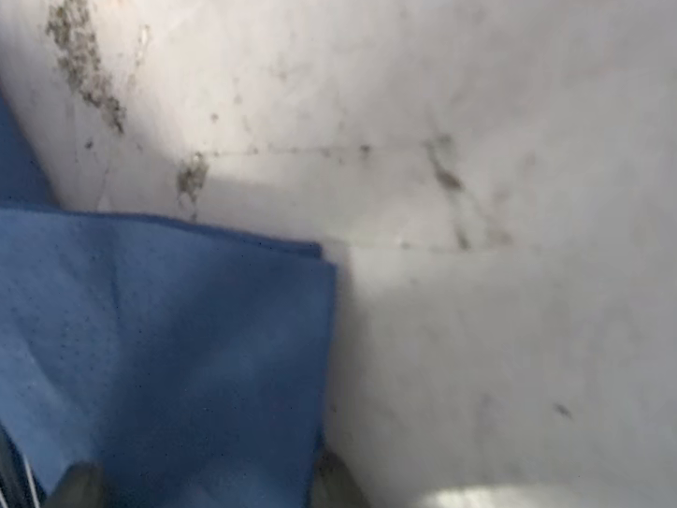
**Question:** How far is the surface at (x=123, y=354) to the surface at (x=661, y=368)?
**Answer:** Around 6.8 cm.

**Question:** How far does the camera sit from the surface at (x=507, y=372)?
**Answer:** Around 8.2 cm.

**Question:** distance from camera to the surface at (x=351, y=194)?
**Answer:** Around 8.5 cm.

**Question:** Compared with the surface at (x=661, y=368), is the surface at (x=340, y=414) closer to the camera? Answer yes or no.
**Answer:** No.

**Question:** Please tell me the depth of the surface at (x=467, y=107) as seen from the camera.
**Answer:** Around 7.3 cm.

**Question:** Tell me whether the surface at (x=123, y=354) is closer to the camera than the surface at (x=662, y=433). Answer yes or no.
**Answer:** No.

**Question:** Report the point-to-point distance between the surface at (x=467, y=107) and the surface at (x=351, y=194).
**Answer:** Around 1.9 cm.

